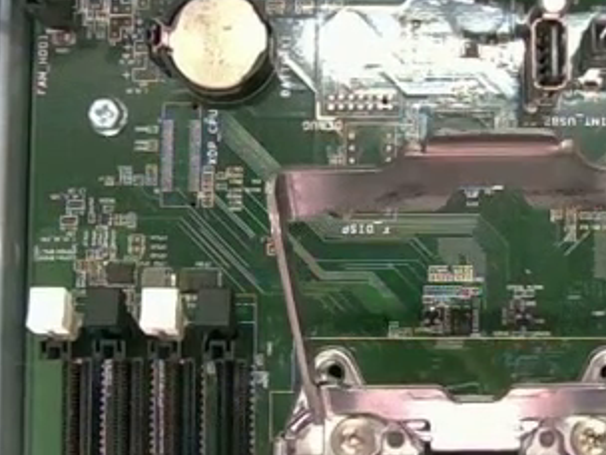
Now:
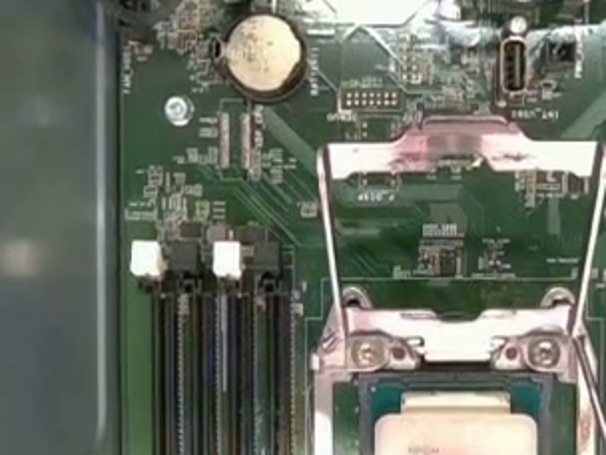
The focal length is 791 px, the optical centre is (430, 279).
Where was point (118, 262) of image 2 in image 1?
[22, 315]
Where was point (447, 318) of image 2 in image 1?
[461, 393]
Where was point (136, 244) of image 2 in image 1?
[36, 291]
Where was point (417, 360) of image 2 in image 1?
[421, 448]
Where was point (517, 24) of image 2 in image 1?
[553, 0]
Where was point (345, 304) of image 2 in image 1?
[323, 372]
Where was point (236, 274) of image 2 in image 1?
[172, 332]
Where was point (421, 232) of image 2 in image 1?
[426, 276]
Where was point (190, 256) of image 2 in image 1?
[110, 308]
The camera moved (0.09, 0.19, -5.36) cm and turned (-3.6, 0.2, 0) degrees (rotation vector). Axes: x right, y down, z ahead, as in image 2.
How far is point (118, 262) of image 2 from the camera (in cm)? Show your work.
Match in image 1: (22, 315)
Lens distortion: small
Corrected for the turn = (22, 315) rotated by (3.6, -0.2, 0) degrees = (19, 265)
Shift in x = 19 - 118 = -99 px
Pixels from centre = 19 - 430 = -411 px
Depth = (focal length * move right - pixels from centre * move ahead) / shift = (791 * 0.09 - (-411) * (-5.36)) / (-99) = (71.19 - 2202.96) / (-99) = -2131.77 / (-99) = 21.5 cm
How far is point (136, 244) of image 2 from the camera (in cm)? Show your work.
Match in image 1: (36, 291)
Lens distortion: small
Corrected for the turn = (36, 291) rotated by (3.6, -0.2, 0) degrees = (32, 241)
Shift in x = 32 - 136 = -104 px
Pixels from centre = 32 - 430 = -398 px
Depth = (focal length * move right - pixels from centre * move ahead) / shift = (791 * 0.09 - (-398) * (-5.36)) / (-104) = (71.19 - 2133.28) / (-104) = -2062.09 / (-104) = 19.8 cm
